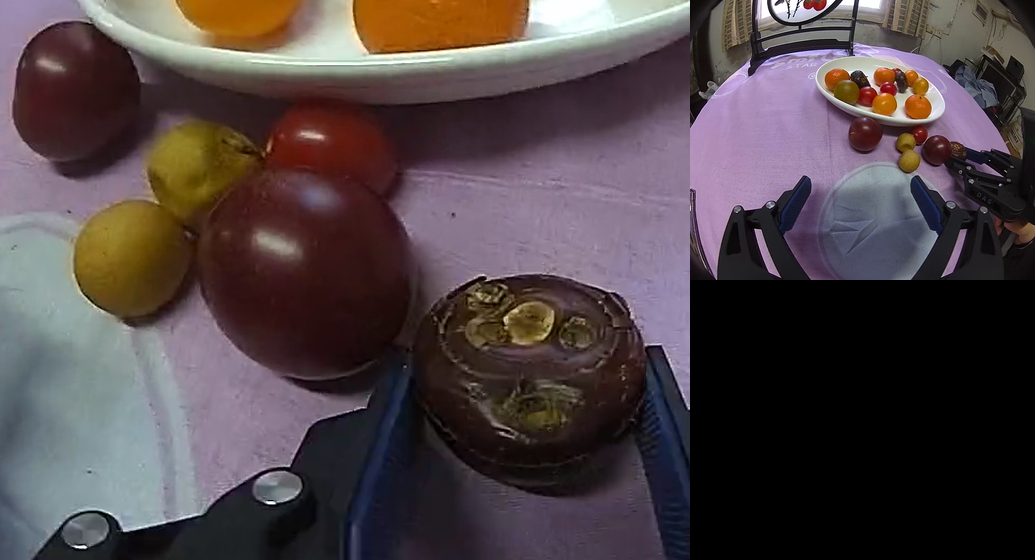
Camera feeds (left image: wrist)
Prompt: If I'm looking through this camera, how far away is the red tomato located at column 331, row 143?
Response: The depth is 14.4 cm.

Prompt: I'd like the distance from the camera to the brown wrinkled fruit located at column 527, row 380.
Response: About 10.5 cm.

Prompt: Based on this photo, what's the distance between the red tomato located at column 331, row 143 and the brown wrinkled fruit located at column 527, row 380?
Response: About 6.9 cm, straight-line.

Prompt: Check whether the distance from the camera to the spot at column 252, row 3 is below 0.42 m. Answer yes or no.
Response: Yes

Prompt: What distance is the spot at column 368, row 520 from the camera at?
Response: The camera is 8.4 cm from the spot at column 368, row 520.

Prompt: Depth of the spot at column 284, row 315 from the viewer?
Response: The camera is 11.3 cm from the spot at column 284, row 315.

